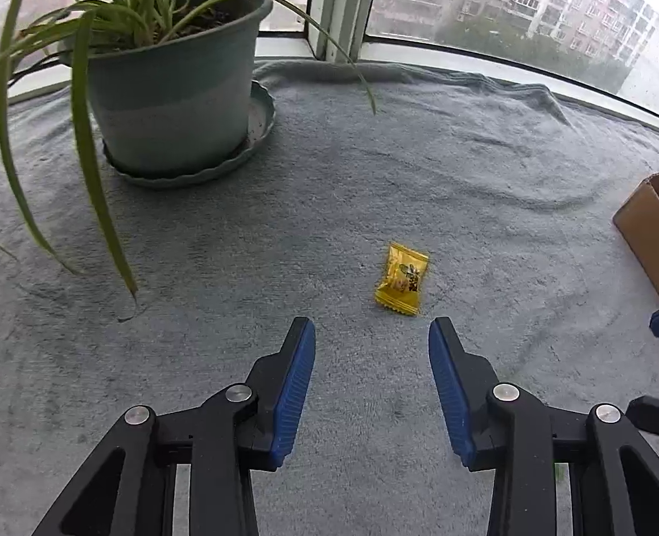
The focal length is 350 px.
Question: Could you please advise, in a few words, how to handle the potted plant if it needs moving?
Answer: Hold the pot, keep it upright

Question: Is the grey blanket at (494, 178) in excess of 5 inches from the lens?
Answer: Yes

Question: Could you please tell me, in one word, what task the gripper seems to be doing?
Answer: Grasping

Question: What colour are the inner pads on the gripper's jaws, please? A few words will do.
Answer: Dark blue

